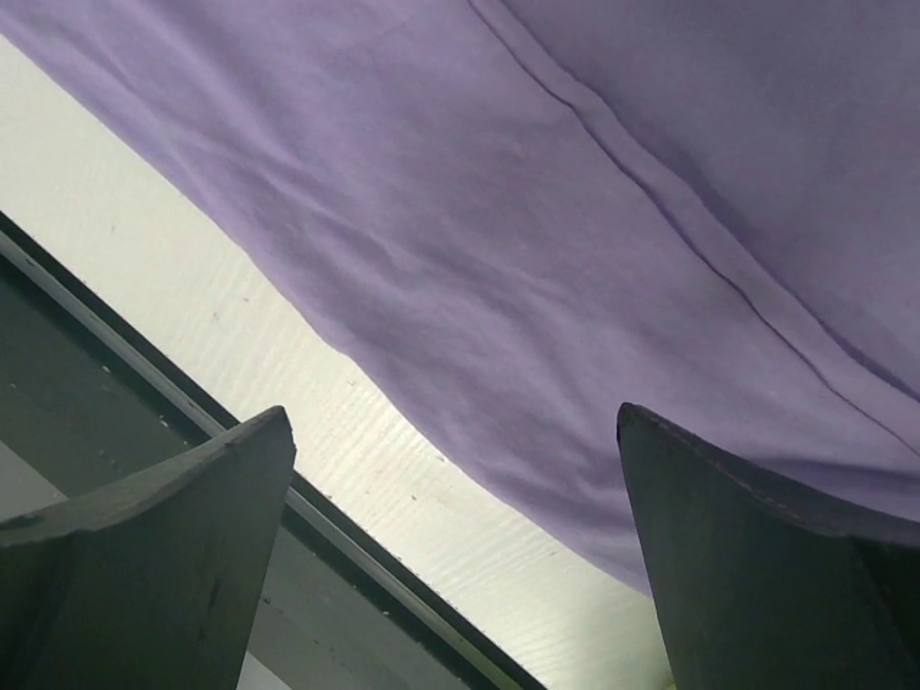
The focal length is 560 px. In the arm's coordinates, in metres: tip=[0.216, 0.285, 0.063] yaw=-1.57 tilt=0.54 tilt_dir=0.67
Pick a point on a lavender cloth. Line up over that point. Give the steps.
Lavender cloth: at (551, 212)
Spot straight below the gripper: (508, 343)
Offset right in the image ≈ 0.012 m
Offset up in the image ≈ 0.046 m
Image right, in the arm's axes = (cos(yaw), sin(yaw)) = (cos(-1.57), sin(-1.57)) = (0.001, -1.000)
Image up, in the arm's axes = (-sin(yaw), cos(yaw)) = (1.000, 0.001)
Move = offset right × image right + offset up × image up = 0.012 × (0.001, -1.000) + 0.046 × (1.000, 0.001) = (0.046, -0.012) m
Target = tip + move = (0.216, 0.285) + (0.046, -0.012) = (0.262, 0.273) m
Distance to move = √(0.046² + (-0.012)²) = 0.048 m
Already lined up (within 0.02 m)? 0.048 ≥ 0.02, so no
